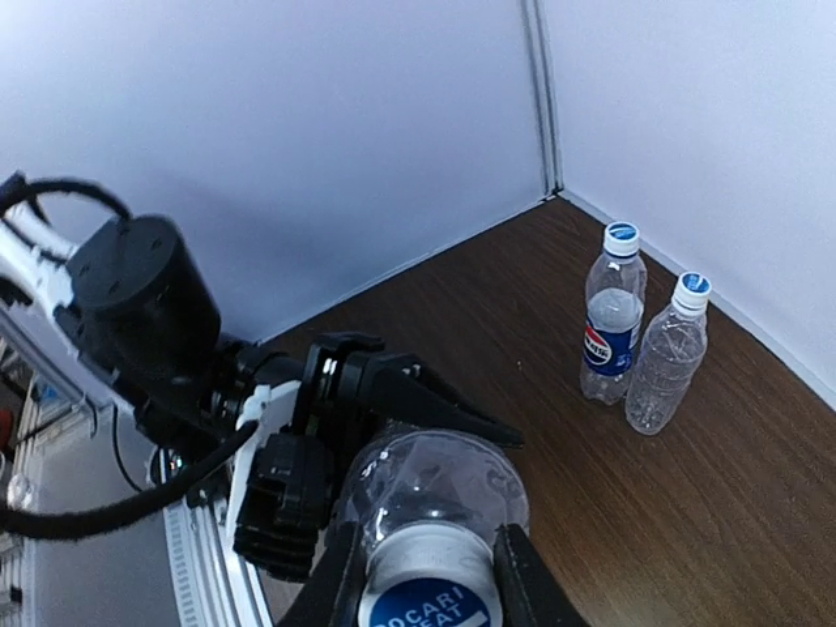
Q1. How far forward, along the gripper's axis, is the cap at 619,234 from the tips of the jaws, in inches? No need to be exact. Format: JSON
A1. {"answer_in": 11}

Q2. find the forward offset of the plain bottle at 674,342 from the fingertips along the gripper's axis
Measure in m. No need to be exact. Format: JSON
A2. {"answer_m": 0.24}

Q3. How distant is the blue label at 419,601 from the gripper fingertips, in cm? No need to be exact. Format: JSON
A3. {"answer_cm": 2}

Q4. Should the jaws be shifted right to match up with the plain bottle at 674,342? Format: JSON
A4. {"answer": true}

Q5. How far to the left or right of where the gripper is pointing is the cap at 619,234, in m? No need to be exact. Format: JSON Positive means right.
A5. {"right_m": 0.16}

